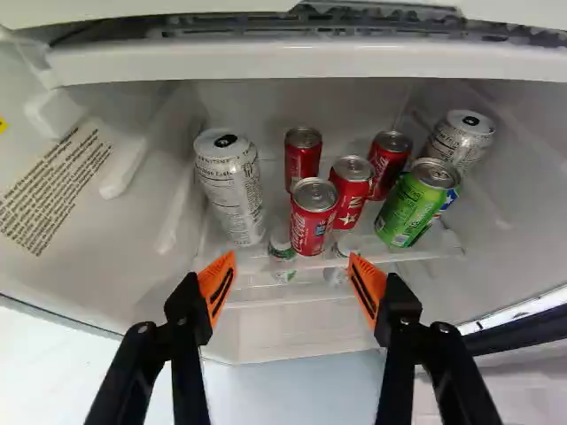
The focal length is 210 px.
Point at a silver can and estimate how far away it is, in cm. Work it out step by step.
Pixel: (459, 139)
Edges: (446, 161), (476, 112)
Apparent size = √((476 − 446)² + (161 − 112)²) = 57 px
Physical size ≈ 7.0 cm
Distance from the camera = focal length × physical size ÷ apparent size = 210 × 7.0 ÷ 57 = 25.8 cm
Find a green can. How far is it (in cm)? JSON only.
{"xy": [411, 206], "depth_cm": 25.0}
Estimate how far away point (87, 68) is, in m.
0.103
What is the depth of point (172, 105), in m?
0.255
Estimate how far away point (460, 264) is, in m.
0.319
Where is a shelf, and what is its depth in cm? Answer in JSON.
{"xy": [425, 244], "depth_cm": 31.7}
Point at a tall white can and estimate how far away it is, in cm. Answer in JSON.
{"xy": [232, 190], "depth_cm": 22.4}
